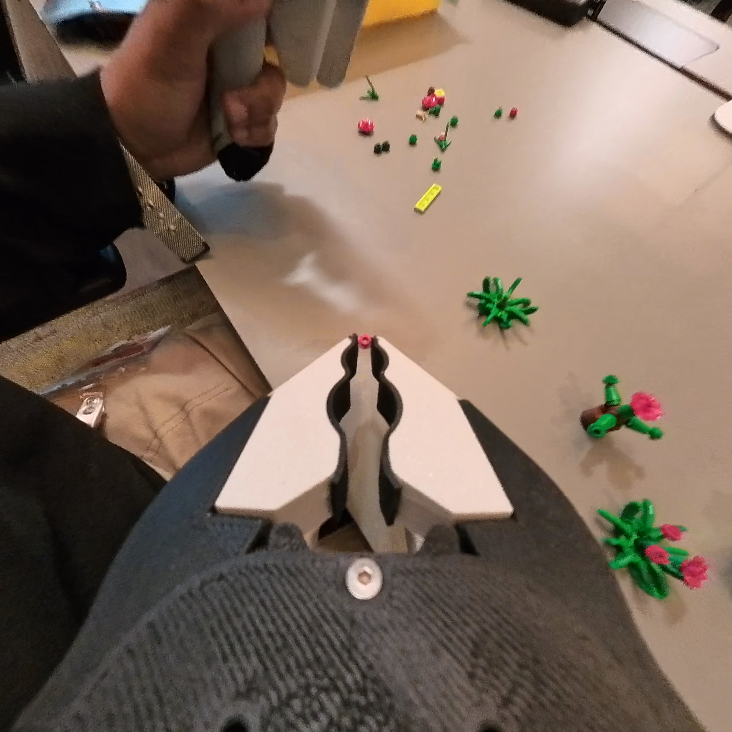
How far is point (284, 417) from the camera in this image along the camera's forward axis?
0.285 feet

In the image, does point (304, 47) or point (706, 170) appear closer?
point (304, 47)

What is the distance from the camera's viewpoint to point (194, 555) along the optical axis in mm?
56

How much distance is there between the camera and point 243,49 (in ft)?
0.53

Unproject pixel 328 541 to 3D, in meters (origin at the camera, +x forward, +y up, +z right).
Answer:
(0.159, -0.091, -0.019)

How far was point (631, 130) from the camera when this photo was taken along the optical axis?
0.31m

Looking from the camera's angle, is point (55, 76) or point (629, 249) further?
point (55, 76)

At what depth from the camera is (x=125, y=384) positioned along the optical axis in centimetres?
22.6

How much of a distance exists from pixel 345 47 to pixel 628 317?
0.810 ft

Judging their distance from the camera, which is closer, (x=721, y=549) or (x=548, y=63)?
(x=721, y=549)

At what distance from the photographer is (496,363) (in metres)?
0.20

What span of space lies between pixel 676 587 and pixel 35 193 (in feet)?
1.30

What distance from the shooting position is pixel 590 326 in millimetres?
216

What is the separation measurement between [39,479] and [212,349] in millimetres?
119

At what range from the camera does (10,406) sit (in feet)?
0.59

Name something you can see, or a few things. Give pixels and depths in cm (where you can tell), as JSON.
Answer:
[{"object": "lime plate", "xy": [427, 198], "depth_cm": 24.9}, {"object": "tiny pink flower stud", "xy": [365, 341]}]

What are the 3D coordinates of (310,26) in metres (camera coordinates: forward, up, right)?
(0.142, 0.157, -0.025)

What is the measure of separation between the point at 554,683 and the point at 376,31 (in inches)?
20.76
